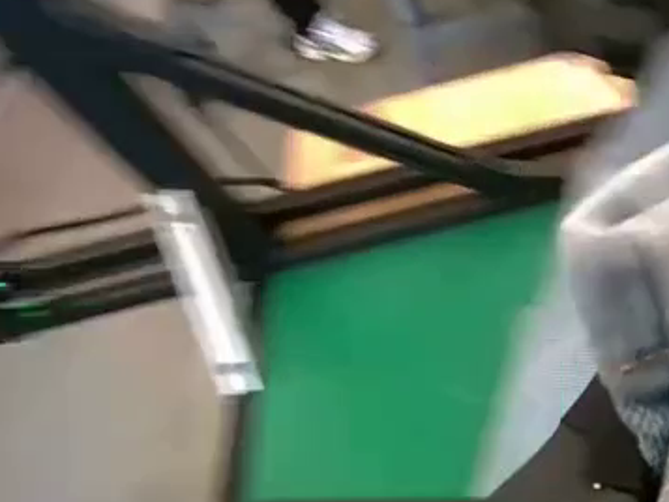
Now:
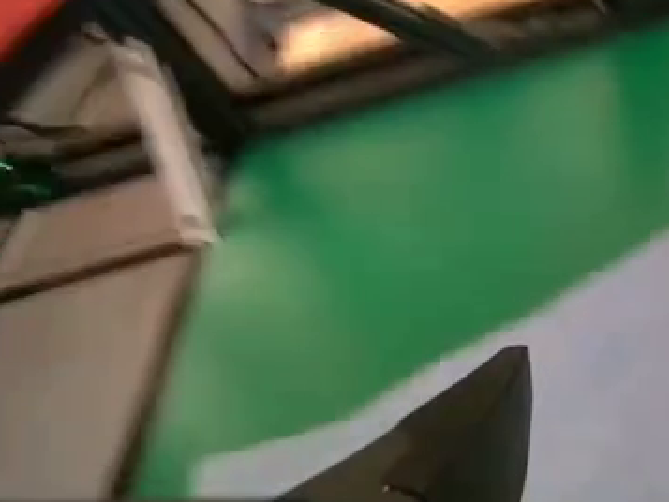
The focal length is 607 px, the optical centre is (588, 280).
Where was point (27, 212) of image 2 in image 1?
[28, 339]
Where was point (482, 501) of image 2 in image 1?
on the gripper
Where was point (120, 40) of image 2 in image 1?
[160, 191]
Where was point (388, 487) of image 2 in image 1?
on the gripper
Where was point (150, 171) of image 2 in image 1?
[168, 296]
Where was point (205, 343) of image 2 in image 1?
out of view
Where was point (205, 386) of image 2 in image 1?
out of view
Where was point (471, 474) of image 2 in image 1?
on the gripper
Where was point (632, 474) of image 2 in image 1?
out of view
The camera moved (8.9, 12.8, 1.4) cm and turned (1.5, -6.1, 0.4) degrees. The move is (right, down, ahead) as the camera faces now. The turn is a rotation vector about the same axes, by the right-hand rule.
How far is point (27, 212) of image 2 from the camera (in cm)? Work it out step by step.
Same point in image 1: (28, 339)
Lens distortion: too large to triangulate
Depth ≈ 54.2 cm
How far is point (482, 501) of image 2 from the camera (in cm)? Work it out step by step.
Same point in image 1: it moves with the camera, so can't triangulate
Depth ≈ 7.4 cm
